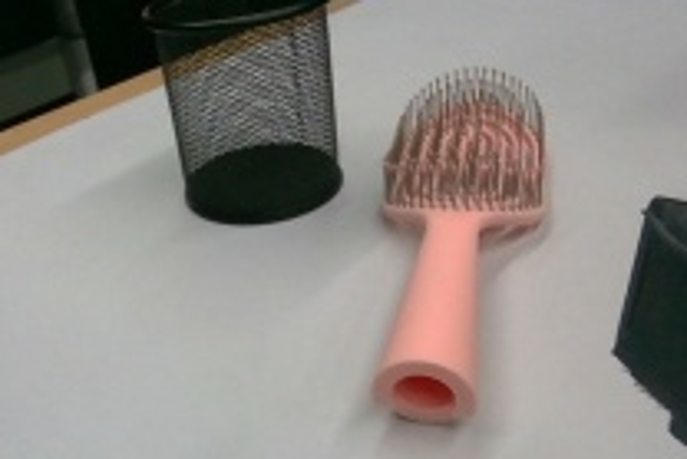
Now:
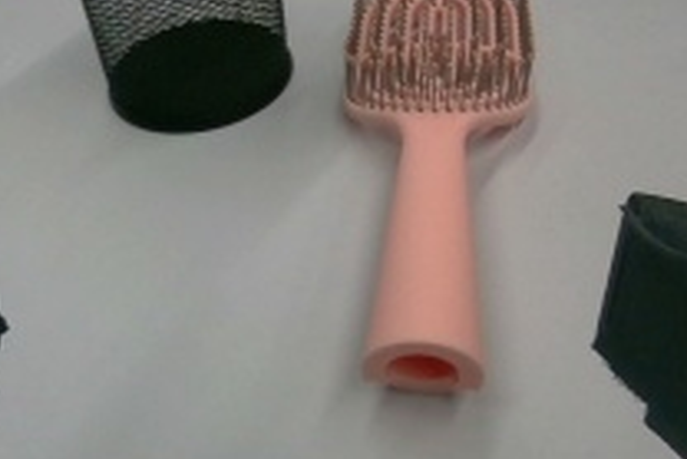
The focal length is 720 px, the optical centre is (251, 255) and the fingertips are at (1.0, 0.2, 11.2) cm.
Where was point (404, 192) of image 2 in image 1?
[422, 265]
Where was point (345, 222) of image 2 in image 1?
[373, 295]
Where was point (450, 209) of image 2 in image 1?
[460, 275]
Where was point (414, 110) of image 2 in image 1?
[438, 208]
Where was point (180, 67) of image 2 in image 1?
[247, 174]
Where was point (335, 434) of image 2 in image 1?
[345, 451]
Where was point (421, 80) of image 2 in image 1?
[446, 187]
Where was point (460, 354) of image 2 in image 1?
[457, 378]
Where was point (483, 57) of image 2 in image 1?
[502, 172]
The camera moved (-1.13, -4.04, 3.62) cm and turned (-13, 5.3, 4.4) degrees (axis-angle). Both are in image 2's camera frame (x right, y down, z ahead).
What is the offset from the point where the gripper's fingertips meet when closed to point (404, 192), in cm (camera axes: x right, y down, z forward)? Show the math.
In image 1: (422, 265)
Lens distortion: small
Corrected for the turn = (422, 265) rotated by (13, -5.3, -4.4) degrees = (350, 90)
Parallax in y = 90 − 192 = -102 px
Pixels from centre = 90 − 255 = -165 px
Depth = (focal length × move down − pixels from centre × move ahead) / parallax = (720 × (-4.04) − (-165) × 3.62) / (-102) = (-2908.8 − (-597.3)) / (-102) = -2311.5 / (-102) = 22.7 cm
Right of the camera = (x − centre x) × depth / focal length = (404 − 251) × 22.7 / 720 = 4.8 cm
Down from the camera = (y − centre y) × depth / focal length = (192 − 255) × 22.7 / 720 = -2.0 cm
Offset = (right, down, depth) − fingertips = (4.8, -2.0, 22.7) − (1.0, 0.2, 11.2) = (3.8, -2.2, 11.5) cm
Between the fingers? no
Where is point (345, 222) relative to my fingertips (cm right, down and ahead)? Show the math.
In image 1: (373, 295)
Lens distortion: small
Corrected for the turn = (373, 295) rotated by (13, -5.3, -4.4) degrees = (303, 124)
Parallax in y = 124 − 222 = -98 px
Pixels from centre = 124 − 255 = -131 px
Depth = (focal length × move down − pixels from centre × move ahead) / parallax = (720 × (-4.04) − (-131) × 3.62) / (-98) = (-2908.8 − (-474.22)) / (-98) = -2434.58 / (-98) = 24.8 cm
Right of the camera = (x − centre x) × depth / focal length = (345 − 251) × 24.8 / 720 = 3.2 cm
Down from the camera = (y − centre y) × depth / focal length = (222 − 255) × 24.8 / 720 = -1.1 cm
Offset = (right, down, depth) − fingertips = (3.2, -1.1, 24.8) − (1.0, 0.2, 11.2) = (2.2, -1.3, 13.6) cm
Between the fingers? no
